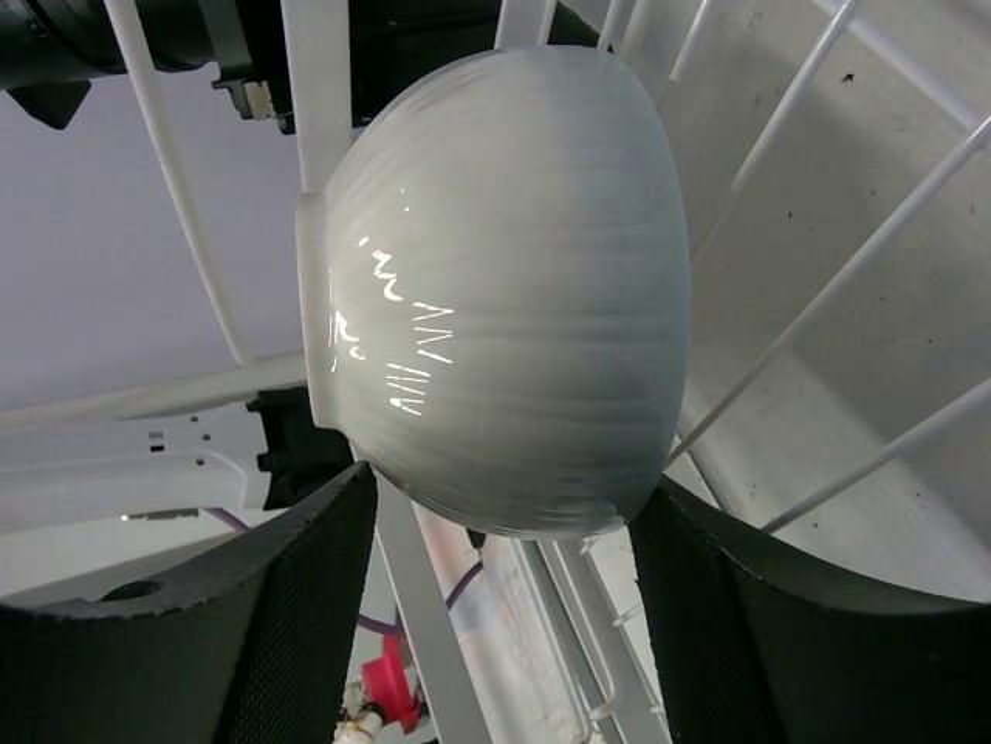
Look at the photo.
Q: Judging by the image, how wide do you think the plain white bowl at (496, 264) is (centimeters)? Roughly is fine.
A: Around 8 cm, I'd say.
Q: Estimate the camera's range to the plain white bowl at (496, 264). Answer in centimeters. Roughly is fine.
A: Close to 10 cm.
